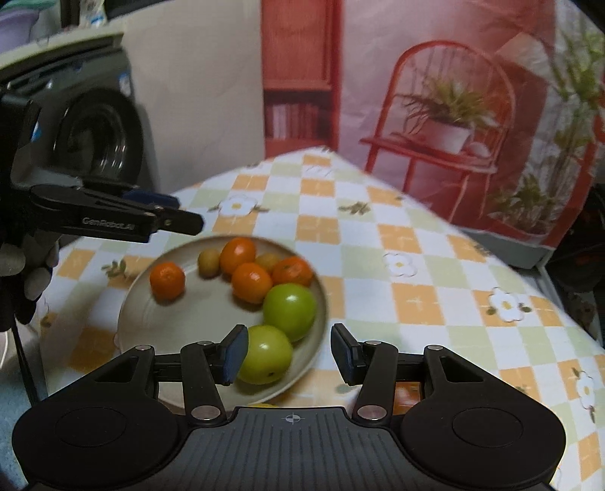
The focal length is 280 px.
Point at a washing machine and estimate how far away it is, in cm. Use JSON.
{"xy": [87, 132], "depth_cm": 81.4}
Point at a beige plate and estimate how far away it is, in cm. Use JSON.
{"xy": [207, 312], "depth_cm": 26.4}
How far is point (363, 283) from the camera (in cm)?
30.1
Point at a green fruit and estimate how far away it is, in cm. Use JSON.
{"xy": [288, 306], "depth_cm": 22.1}
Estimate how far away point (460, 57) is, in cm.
48.2
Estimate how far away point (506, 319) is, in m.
0.260
